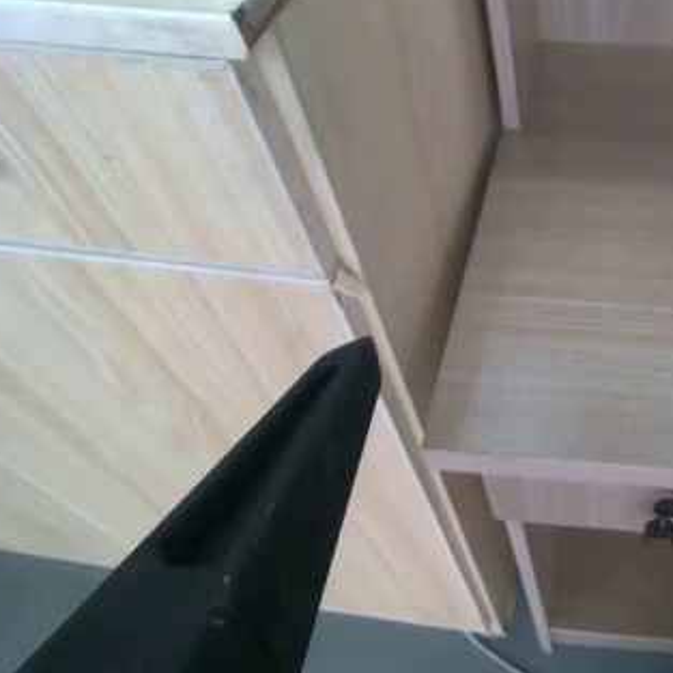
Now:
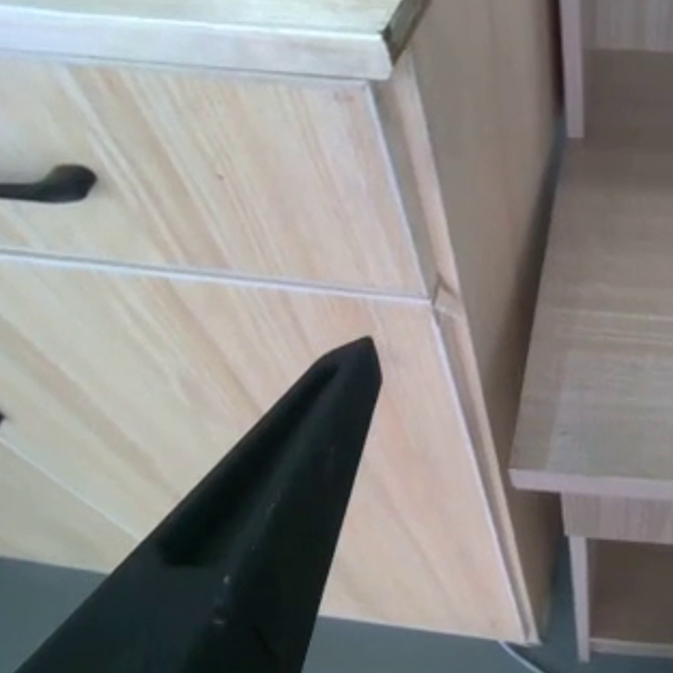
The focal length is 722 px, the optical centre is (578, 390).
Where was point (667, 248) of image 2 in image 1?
[594, 235]
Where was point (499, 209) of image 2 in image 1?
[415, 195]
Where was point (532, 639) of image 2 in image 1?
[494, 630]
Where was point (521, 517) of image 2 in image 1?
[464, 503]
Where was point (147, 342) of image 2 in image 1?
[69, 325]
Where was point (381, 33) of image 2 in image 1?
[232, 13]
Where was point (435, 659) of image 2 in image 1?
[400, 649]
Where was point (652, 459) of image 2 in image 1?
[562, 439]
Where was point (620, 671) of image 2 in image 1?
[584, 662]
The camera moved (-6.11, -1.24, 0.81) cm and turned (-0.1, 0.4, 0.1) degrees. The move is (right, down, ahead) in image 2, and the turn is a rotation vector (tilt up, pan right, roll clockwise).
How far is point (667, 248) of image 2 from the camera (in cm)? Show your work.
In image 1: (594, 235)
Lens distortion: small
Corrected for the turn = (594, 235) rotated by (0.1, -0.4, -0.1) degrees = (589, 234)
Parallax in x = 589 - 667 = -78 px
Pixels from centre = 589 - 578 = 11 px
Depth = (focal length × move right - pixels from centre × move ahead) / parallax = (722 × (-6.11) - 11 × 0.81) / (-78) = (-4411.42 - 8.91) / (-78) = -4420.33 / (-78) = 56.7 cm
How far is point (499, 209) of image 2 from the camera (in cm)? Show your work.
In image 1: (415, 195)
Lens distortion: small
Corrected for the turn = (415, 195) rotated by (0.1, -0.4, -0.1) degrees = (409, 194)
Parallax in x = 409 - 499 = -90 px
Pixels from centre = 409 - 578 = -169 px
Depth = (focal length × move right - pixels from centre × move ahead) / parallax = (722 × (-6.11) - (-169) × 0.81) / (-90) = (-4411.42 - (-136.89)) / (-90) = -4274.53 / (-90) = 47.5 cm
